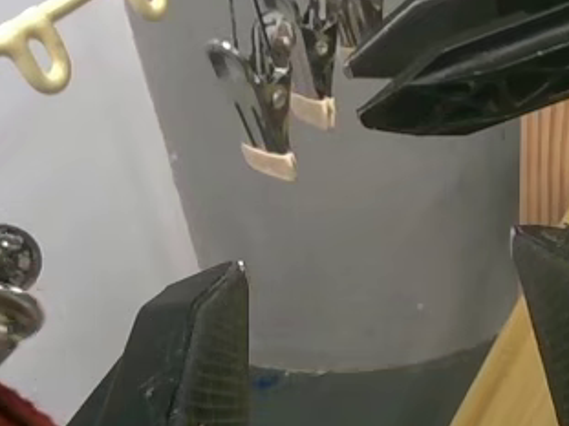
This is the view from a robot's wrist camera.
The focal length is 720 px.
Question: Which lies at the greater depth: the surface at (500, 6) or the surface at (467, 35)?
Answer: The surface at (500, 6)

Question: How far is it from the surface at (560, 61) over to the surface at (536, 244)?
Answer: 9.6 centimetres

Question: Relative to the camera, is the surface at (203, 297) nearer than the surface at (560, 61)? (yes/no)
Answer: Yes

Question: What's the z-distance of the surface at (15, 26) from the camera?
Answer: 19.8 centimetres

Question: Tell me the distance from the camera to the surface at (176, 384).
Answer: 7.4 centimetres

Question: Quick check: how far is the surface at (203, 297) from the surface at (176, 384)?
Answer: 1.7 centimetres

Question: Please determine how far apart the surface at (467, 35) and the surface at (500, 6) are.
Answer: 4.6 centimetres

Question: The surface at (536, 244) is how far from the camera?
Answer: 9.5 centimetres

